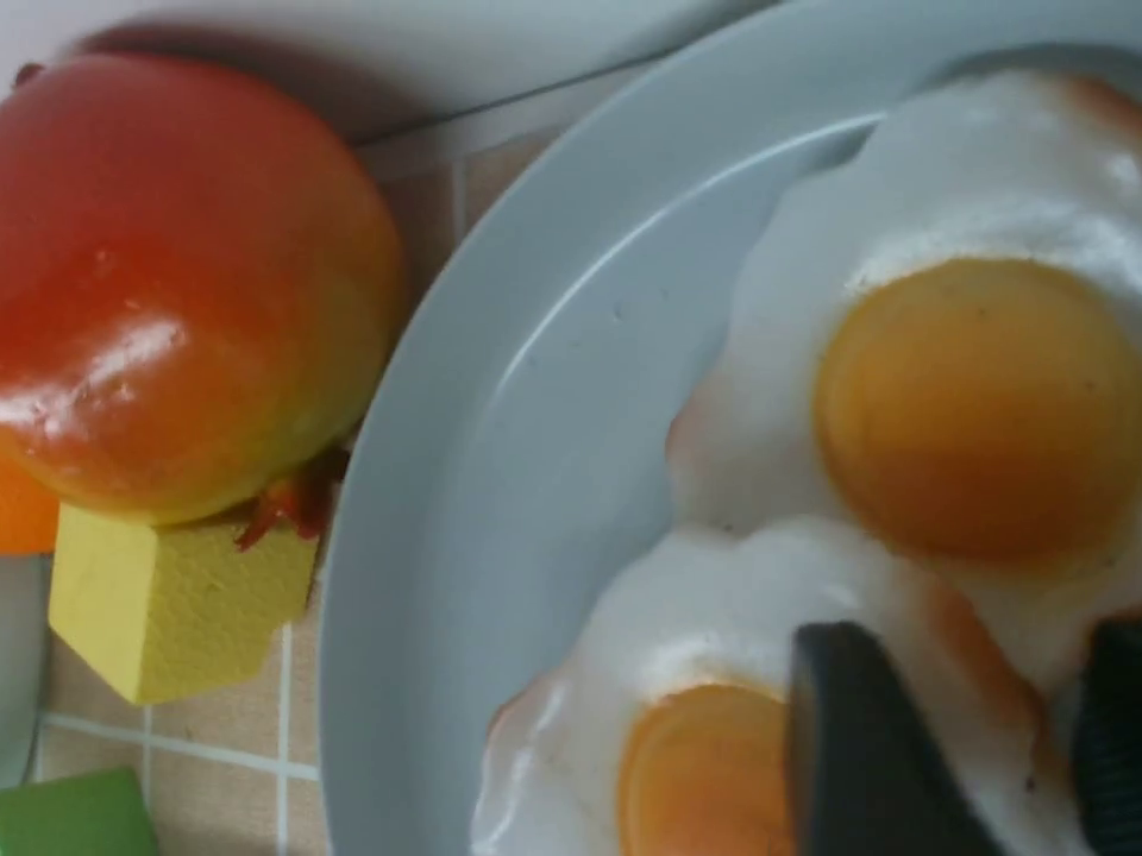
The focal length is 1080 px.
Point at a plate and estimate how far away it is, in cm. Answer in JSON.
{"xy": [504, 507], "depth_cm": 18.1}
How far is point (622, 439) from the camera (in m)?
0.17
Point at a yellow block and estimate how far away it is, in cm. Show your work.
Location: (171, 604)
Edge pixels: (51, 601), (294, 619)
Apparent size = sqrt((294 - 51)**2 + (619 - 601)**2) = 244 px
True size ~ 4.6 cm
Distance from the camera = focal length * true size / apparent size = 1080 * 4.6 / 244 = 20.4 cm
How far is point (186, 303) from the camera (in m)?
0.15
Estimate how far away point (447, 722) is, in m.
0.19
